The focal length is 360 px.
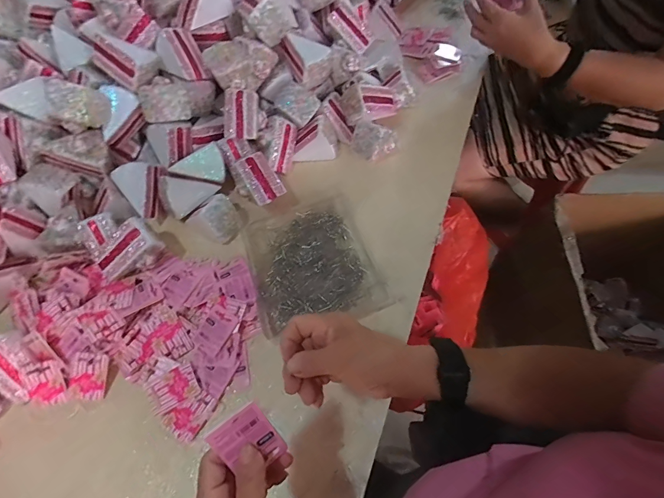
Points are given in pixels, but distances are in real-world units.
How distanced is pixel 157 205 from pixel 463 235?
559mm

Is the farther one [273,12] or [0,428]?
[273,12]

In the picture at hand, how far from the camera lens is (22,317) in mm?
511

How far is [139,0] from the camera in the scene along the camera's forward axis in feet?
1.955

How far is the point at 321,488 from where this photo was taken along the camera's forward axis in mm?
426

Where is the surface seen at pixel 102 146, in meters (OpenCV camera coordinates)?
(-0.367, -0.165, 0.578)

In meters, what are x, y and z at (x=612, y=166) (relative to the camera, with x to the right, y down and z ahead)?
(0.977, -0.287, 1.256)

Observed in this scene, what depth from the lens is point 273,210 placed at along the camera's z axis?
0.622 meters

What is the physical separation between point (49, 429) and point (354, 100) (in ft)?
2.122

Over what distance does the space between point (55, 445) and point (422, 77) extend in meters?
0.897

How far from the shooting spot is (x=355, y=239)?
1.906ft

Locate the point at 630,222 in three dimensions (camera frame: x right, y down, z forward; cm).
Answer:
(103.2, -9.1, 125.0)

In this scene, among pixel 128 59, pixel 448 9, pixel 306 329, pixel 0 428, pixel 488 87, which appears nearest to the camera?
pixel 306 329

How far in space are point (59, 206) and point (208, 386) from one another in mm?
380

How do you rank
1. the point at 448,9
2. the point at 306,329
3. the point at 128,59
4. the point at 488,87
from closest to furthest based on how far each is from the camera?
1. the point at 306,329
2. the point at 128,59
3. the point at 448,9
4. the point at 488,87

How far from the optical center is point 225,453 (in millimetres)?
293

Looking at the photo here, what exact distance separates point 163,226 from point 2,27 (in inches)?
20.56

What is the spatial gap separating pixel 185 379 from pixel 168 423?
0.055 metres

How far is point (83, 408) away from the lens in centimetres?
47.5

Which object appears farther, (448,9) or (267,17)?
(448,9)

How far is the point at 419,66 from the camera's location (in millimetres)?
809

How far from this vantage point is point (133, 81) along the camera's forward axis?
57.4 cm
